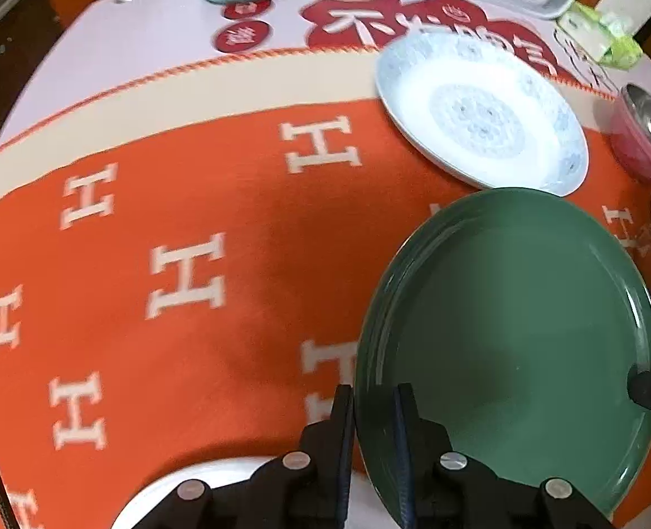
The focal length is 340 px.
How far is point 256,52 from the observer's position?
0.260m

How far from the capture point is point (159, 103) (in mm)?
236

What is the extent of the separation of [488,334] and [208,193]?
7.04 inches

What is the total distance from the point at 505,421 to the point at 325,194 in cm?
16.0

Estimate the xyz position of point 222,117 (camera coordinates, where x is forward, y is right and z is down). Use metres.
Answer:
(0.230, -0.078, -0.109)

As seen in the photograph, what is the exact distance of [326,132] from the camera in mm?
227

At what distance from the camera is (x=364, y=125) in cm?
23.1

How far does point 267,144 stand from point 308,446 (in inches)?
7.60

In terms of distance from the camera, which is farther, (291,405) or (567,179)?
(567,179)

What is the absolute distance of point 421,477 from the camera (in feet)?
0.213

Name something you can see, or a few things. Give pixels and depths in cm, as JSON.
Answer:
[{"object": "orange cloth", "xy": [192, 221], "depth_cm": 20.0}, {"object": "patterned plate", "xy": [481, 115], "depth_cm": 23.7}, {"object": "green plate", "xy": [515, 333], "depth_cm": 12.9}]

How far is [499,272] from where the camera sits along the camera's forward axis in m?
0.135

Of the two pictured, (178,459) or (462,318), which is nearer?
(462,318)

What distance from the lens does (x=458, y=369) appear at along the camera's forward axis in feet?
0.407

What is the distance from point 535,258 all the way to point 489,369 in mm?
57

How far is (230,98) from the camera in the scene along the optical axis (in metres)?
0.237

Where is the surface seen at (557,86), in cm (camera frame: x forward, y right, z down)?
(27.8, 24.5, -21.0)

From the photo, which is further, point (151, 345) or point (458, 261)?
point (151, 345)
